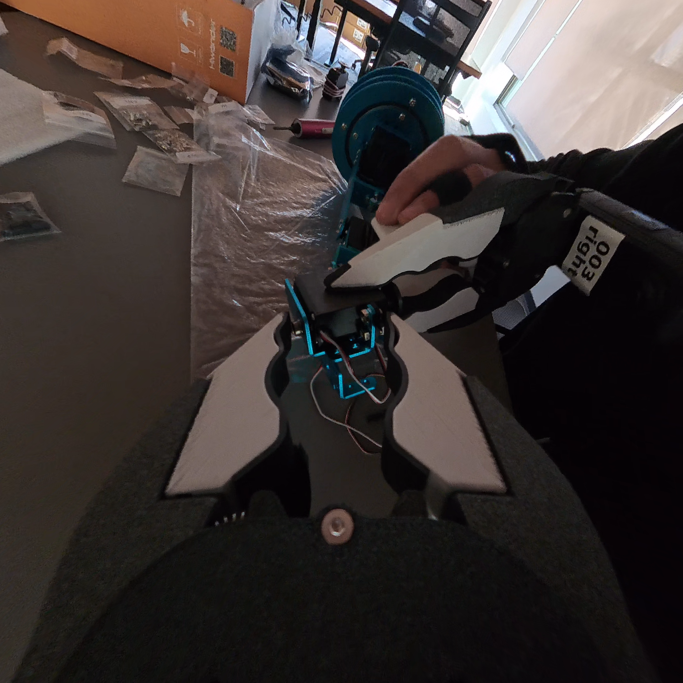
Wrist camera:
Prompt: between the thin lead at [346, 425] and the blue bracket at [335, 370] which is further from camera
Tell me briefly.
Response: I think the thin lead.

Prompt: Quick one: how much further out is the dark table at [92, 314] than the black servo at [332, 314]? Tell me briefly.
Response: By about 3 centimeters.

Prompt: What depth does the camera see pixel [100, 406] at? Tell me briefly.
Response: Its depth is about 14 centimeters.

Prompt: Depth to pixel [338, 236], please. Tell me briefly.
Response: I'd estimate 28 centimeters.

